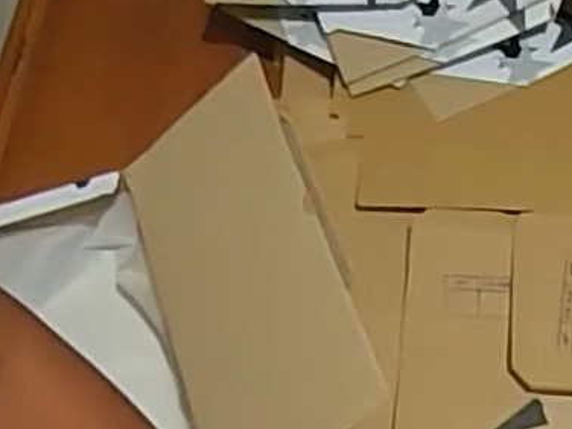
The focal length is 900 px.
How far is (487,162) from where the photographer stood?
0.71m

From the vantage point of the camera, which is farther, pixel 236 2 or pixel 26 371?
pixel 236 2

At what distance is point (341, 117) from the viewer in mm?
760

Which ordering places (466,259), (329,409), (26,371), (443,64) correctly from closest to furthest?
(26,371)
(329,409)
(466,259)
(443,64)

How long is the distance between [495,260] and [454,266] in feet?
0.10

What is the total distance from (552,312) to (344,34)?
0.30 meters

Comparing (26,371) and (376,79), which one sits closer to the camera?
(26,371)

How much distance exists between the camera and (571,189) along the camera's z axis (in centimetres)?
68.1

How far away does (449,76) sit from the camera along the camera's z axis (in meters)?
0.76

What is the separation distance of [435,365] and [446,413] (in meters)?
0.04

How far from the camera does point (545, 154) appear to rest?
2.300 ft

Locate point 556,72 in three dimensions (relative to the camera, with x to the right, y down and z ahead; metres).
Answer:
(0.231, -0.122, 0.747)

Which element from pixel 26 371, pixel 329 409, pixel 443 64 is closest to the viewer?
pixel 26 371

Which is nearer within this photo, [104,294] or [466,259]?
[466,259]

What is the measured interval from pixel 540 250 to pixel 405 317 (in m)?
0.12

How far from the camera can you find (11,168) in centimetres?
92.3

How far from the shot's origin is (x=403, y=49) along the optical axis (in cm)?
75.5

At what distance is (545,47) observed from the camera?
764mm

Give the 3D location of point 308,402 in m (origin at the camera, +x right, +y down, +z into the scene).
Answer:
(0.014, 0.112, 0.551)

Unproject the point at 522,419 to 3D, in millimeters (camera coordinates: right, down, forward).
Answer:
(174, 151, 657)

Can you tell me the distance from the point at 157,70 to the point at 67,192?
269 millimetres

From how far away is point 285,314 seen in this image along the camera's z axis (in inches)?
22.93

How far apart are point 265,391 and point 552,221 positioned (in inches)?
10.21
